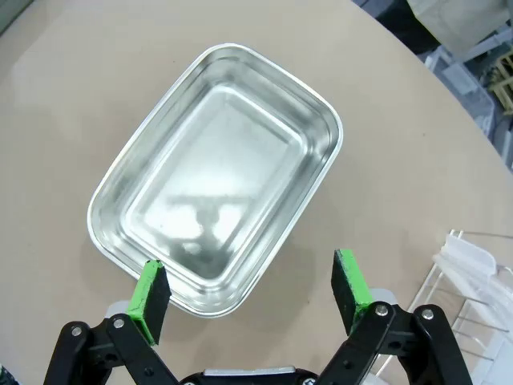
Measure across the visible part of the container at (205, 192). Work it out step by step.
Physical span ≈ 13.5 cm
Edge pixels: (140, 127), (291, 229)
Apparent span = √((291 - 140)² + (229 - 127)²) = 182 px
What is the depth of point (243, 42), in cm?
26.7
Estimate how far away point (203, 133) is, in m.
0.251
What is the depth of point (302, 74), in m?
0.275
